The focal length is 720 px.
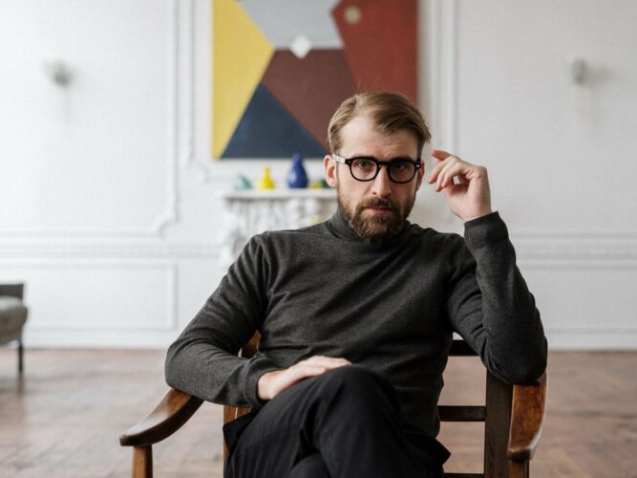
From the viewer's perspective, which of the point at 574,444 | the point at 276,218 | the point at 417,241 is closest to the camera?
the point at 417,241

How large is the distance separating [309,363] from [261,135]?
4500mm

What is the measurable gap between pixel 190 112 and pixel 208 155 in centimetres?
36

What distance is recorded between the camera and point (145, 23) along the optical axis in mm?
5586

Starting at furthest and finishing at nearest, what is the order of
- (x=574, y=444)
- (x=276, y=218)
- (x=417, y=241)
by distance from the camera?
(x=276, y=218) → (x=574, y=444) → (x=417, y=241)

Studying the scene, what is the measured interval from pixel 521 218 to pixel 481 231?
4411 millimetres

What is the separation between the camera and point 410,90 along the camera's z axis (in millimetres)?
5524

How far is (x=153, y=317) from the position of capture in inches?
219

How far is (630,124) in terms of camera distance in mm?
5542

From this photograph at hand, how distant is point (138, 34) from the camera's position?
18.3ft

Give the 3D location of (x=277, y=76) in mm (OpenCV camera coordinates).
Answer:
(-313, -1241, 5490)

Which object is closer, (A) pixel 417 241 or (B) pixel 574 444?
(A) pixel 417 241

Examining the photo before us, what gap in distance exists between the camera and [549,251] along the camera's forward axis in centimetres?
550

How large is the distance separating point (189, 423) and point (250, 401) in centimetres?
226

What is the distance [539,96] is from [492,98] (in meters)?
0.36

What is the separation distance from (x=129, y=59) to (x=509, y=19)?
2.95m

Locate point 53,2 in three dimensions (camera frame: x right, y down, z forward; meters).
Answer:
(-2.06, -1.84, 5.59)

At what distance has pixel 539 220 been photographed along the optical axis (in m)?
5.53

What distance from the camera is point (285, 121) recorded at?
550cm

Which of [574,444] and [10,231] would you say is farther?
[10,231]

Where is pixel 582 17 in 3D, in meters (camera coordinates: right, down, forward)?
(2.03, -1.70, 5.55)

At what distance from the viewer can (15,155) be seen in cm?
559

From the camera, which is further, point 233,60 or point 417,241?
point 233,60
